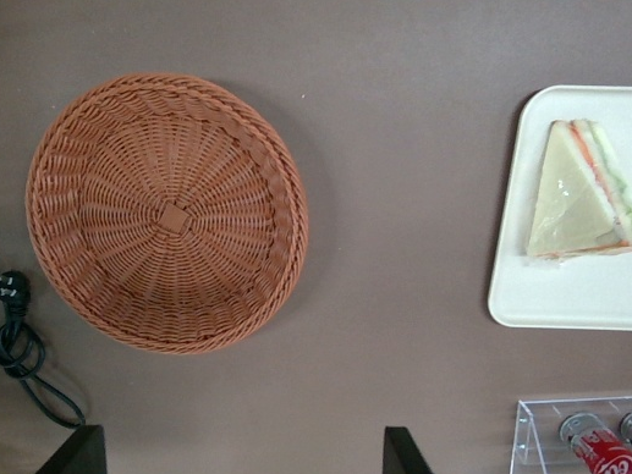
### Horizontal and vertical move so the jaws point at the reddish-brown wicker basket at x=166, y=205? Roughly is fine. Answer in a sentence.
Getting the TCP in line with the reddish-brown wicker basket takes 113 mm to the left and 76 mm up.

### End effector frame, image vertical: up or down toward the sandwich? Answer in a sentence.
As shown by the wrist cam, the gripper reaches the sandwich in aim by moving up.

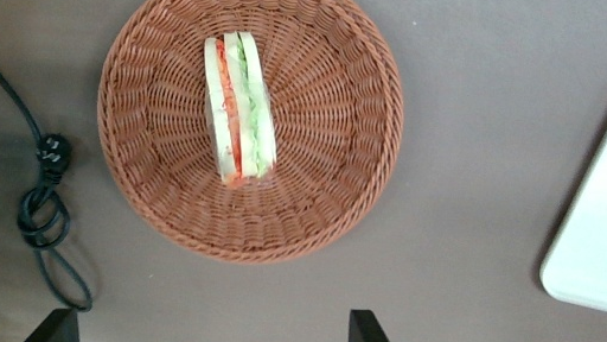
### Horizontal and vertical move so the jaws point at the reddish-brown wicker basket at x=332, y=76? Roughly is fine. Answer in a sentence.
Getting the TCP in line with the reddish-brown wicker basket takes 95 mm to the right and 94 mm up.

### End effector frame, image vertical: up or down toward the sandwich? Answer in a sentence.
As shown by the wrist cam, the gripper reaches the sandwich in aim by moving up.

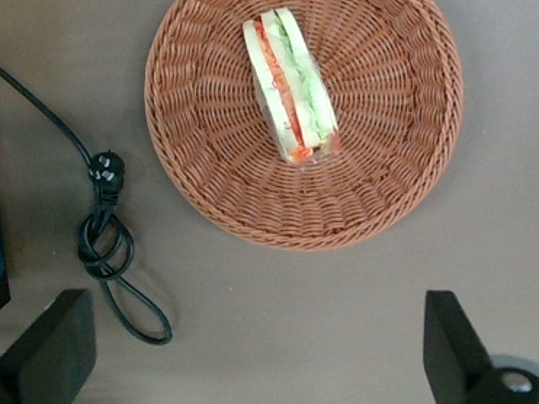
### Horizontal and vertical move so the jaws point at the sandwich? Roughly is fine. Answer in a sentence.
Getting the TCP in line with the sandwich takes 4 mm to the right and 19 mm up.

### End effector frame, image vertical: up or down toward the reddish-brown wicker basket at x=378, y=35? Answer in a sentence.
As shown by the wrist cam, the gripper reaches the reddish-brown wicker basket in aim by moving up.

